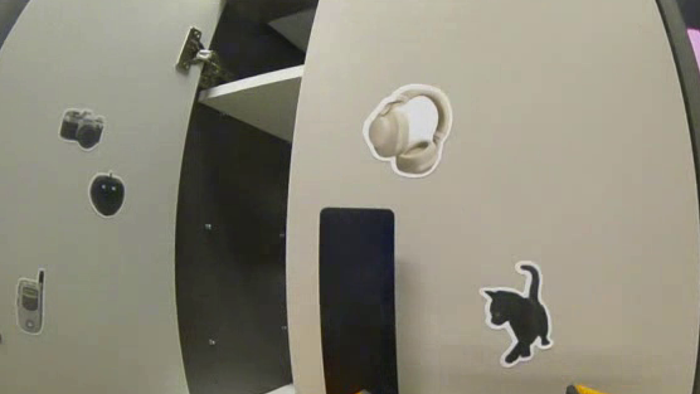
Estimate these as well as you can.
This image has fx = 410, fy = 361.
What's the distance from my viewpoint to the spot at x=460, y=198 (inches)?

8.6

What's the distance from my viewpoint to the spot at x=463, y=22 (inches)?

9.6

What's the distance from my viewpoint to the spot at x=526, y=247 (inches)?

7.8

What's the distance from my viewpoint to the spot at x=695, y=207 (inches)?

6.3

